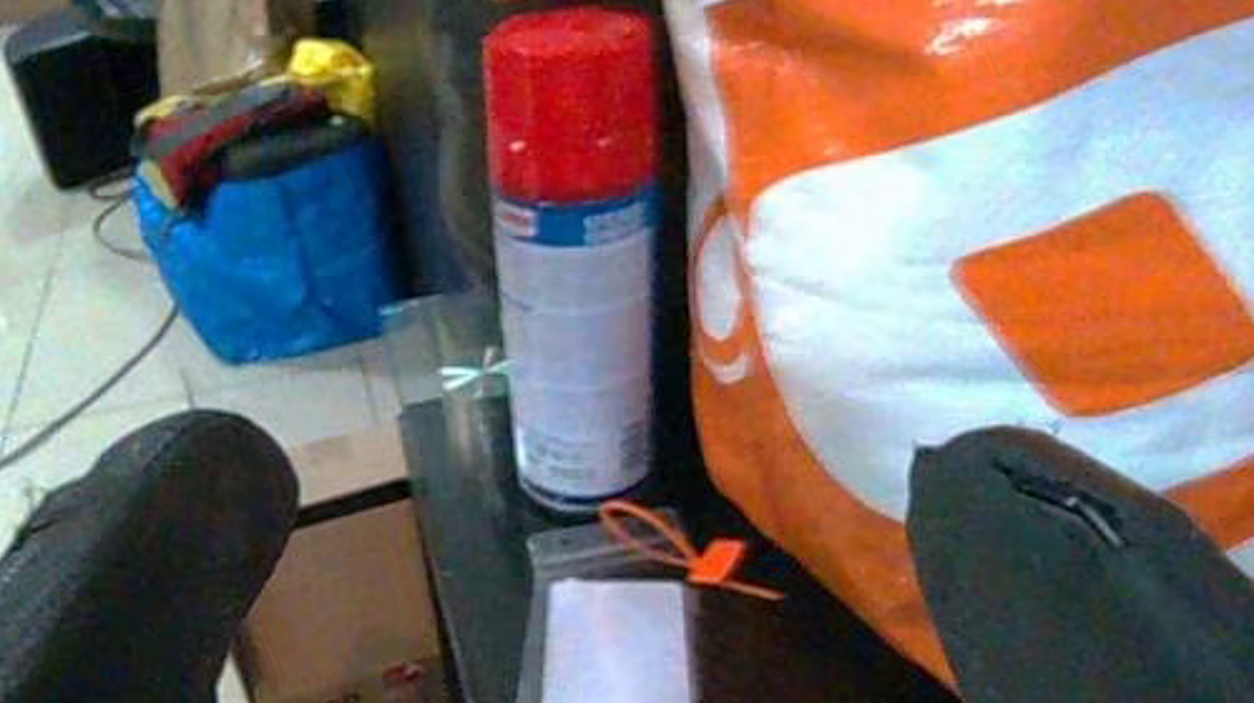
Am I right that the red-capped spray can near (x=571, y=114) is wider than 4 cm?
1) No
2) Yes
2
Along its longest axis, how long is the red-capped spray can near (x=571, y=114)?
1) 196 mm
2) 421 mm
1
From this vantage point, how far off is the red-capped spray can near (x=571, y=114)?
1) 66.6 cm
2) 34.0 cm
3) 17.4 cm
2
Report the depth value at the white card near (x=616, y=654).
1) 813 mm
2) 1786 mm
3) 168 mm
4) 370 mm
4
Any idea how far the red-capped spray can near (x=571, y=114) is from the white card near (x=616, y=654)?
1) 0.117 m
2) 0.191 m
2
